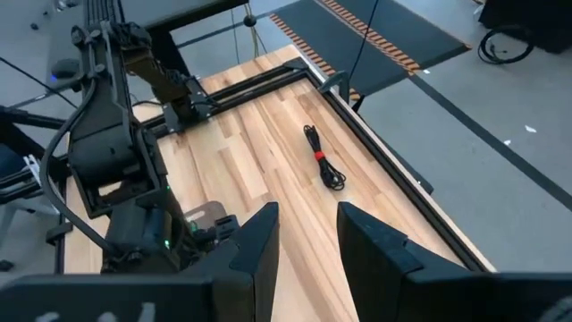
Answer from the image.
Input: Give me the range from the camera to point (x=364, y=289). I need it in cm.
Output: 8.1 cm
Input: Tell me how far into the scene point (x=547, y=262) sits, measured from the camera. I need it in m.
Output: 1.302 m
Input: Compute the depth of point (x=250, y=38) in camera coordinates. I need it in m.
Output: 2.599 m
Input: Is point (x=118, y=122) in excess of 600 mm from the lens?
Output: no
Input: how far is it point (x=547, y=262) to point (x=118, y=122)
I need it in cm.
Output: 176.0 cm
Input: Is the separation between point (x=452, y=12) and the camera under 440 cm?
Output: yes
